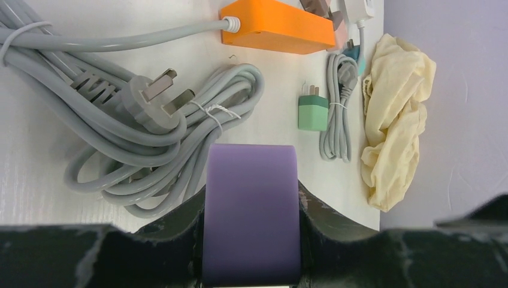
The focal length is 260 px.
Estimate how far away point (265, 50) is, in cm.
30.2
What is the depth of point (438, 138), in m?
0.631
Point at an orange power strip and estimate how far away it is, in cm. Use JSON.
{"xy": [279, 28], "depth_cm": 24.2}
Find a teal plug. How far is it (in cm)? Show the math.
Position in the image: (313, 104)
Edges: (298, 107), (327, 108)
Size in pixels = sqrt((327 - 298)**2 + (108 - 107)**2) = 29 px
Real size ~ 4.1 cm
Depth = focal length * real size / size in pixels = 260 * 4.1 / 29 = 36.8 cm
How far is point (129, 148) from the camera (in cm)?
14.1
